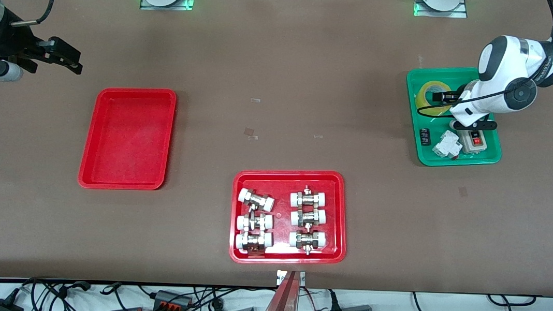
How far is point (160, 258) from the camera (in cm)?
98.2
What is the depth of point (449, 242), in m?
0.996
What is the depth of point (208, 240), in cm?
99.9
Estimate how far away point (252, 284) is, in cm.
96.1
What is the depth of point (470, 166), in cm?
105.7
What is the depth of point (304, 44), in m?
1.215
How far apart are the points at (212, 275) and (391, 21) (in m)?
1.042
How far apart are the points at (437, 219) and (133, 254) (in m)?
0.907
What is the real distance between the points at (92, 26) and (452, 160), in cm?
134.1
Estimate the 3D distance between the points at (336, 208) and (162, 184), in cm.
53.9
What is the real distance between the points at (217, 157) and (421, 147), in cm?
65.4
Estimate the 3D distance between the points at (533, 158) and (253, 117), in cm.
91.2
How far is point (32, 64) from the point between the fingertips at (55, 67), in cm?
4.3
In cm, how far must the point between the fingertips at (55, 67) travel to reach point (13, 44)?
13.8
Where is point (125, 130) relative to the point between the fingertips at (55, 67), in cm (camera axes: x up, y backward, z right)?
-13.4, -42.5, -7.8
